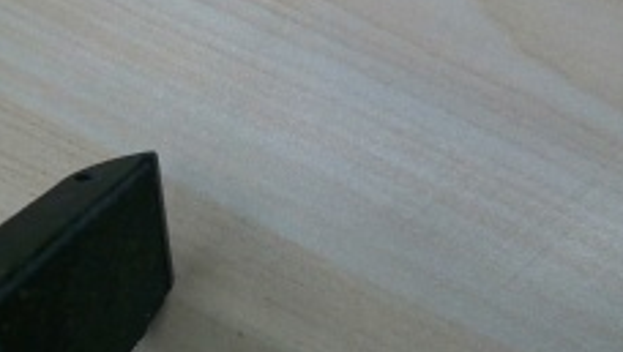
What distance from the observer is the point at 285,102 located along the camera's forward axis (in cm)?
15.2

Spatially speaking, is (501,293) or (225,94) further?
(225,94)

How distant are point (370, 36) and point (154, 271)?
0.087m

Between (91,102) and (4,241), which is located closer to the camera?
(4,241)

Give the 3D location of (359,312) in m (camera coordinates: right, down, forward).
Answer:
(0.011, 0.029, 0.129)

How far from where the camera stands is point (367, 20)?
0.158 meters

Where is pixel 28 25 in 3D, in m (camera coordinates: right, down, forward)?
(-0.077, -0.042, 0.174)

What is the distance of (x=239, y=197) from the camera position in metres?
0.144

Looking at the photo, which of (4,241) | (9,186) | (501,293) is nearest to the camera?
(4,241)

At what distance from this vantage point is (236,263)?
0.138 meters

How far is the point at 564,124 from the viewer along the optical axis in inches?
5.43

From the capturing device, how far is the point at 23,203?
0.152 m

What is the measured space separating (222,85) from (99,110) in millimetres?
31

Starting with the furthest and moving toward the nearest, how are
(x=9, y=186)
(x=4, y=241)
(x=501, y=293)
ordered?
(x=9, y=186) → (x=501, y=293) → (x=4, y=241)

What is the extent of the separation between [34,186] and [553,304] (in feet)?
0.405

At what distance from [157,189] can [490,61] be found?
92 millimetres

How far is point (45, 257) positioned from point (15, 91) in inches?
4.31

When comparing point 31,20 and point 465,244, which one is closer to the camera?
point 465,244

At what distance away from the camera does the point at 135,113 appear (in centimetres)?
15.7

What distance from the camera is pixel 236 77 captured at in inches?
6.18

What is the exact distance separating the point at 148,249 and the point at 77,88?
8.4 cm

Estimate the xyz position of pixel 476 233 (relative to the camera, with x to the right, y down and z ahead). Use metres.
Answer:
(0.037, 0.013, 0.131)

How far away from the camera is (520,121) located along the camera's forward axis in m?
0.140
